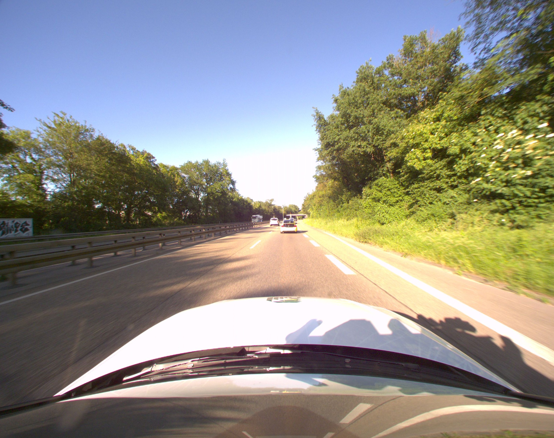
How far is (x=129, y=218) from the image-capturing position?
31.3 m

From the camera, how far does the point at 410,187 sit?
1445 centimetres

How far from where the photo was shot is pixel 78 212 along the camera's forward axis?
23083 millimetres

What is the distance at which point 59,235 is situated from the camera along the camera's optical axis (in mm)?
18779

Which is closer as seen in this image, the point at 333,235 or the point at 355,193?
the point at 333,235

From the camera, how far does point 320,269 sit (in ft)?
20.4

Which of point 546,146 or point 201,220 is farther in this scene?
point 201,220

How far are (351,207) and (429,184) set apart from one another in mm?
15813

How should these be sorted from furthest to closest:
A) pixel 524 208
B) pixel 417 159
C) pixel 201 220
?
1. pixel 201 220
2. pixel 417 159
3. pixel 524 208

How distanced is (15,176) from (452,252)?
1344 inches

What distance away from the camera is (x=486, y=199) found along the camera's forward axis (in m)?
9.79

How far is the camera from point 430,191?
42.2 feet

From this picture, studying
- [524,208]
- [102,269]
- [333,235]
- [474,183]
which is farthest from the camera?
[333,235]

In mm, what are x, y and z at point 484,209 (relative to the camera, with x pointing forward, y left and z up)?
(9237, -9078, 387)

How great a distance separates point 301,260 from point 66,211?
27.5 metres

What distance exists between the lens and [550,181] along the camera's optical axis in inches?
272

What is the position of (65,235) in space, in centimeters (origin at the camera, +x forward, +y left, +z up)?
(1926, 1997, -158)

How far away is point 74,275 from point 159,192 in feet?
118

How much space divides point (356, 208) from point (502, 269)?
22966 millimetres

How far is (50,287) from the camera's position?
4.77 metres

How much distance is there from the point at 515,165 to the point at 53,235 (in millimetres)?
31025

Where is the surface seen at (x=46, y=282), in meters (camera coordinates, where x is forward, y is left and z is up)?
(5.34, 6.05, -1.64)

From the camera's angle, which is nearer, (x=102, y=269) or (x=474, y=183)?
(x=102, y=269)
